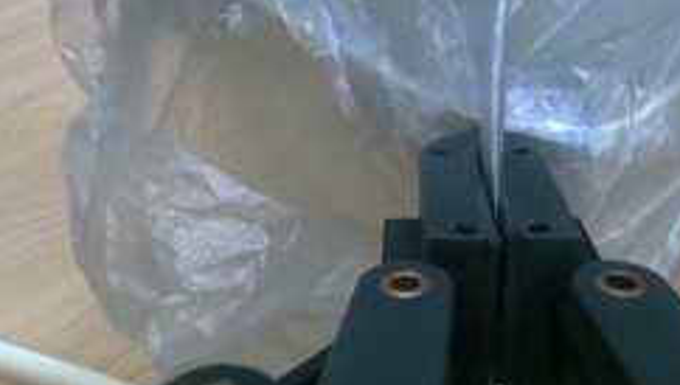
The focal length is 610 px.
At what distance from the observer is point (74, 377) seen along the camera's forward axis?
0.222 metres

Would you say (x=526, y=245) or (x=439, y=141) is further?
(x=439, y=141)

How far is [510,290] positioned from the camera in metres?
0.080

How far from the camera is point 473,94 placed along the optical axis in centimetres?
11.5

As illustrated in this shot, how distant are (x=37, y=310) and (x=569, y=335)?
0.767ft

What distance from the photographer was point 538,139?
0.371ft

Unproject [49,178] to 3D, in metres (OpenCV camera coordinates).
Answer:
(-0.134, -0.007, 0.302)

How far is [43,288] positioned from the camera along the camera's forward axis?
0.261 meters

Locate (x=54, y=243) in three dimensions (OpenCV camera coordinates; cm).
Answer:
(-11.9, 2.1, 27.6)

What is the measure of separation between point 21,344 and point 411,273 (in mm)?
217

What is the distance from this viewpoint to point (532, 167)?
9.5 cm

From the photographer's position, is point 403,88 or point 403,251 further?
point 403,88

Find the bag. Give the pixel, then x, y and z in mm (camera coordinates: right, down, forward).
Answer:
(307, 26), at (-7, -35, 128)

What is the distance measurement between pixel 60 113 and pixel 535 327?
0.310 meters

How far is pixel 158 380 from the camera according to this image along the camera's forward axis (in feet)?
0.760

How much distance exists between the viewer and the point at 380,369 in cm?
6.0

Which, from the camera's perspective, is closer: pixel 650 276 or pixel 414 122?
pixel 650 276
